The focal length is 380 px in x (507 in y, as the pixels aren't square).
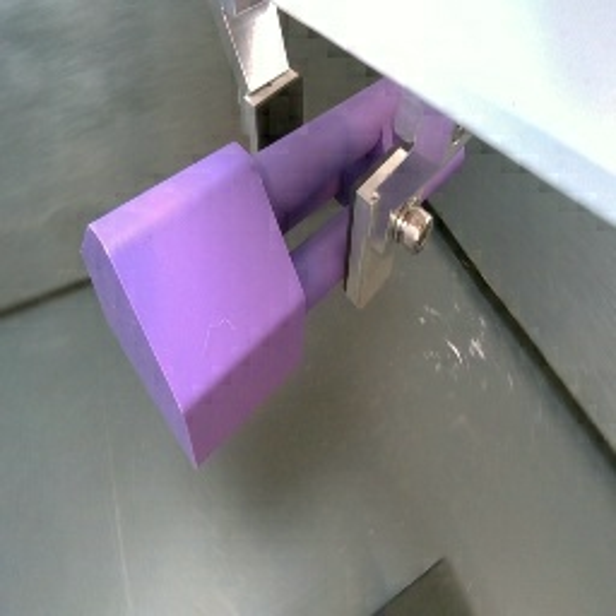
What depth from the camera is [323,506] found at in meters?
0.194

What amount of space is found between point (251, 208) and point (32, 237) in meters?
0.216

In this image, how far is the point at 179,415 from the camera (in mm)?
88

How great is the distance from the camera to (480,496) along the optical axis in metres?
0.198

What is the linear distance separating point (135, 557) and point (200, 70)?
227 mm

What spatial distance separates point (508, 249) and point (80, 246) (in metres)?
0.286

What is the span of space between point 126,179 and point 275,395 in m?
0.149

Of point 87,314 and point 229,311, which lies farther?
point 87,314

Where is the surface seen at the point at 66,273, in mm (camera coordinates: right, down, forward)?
(-157, -17, 249)

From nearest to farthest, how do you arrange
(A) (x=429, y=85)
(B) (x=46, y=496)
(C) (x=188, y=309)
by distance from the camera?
(A) (x=429, y=85), (C) (x=188, y=309), (B) (x=46, y=496)

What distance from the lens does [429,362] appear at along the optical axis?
23.6cm

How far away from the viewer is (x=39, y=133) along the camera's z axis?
0.767 ft

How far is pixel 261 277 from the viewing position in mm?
97

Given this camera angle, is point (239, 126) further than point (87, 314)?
Yes

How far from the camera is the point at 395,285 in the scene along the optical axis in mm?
265

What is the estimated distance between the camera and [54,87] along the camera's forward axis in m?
0.233

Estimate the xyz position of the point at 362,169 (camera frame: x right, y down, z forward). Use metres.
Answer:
(0.022, -0.037, 0.132)

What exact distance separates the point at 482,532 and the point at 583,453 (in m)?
0.074

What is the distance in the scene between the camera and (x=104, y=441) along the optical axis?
208 millimetres

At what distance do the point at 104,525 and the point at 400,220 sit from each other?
0.182 metres

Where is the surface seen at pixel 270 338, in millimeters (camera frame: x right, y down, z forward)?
(-8, 6, 98)

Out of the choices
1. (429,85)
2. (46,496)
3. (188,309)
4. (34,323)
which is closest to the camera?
(429,85)

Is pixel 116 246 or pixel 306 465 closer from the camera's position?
pixel 116 246
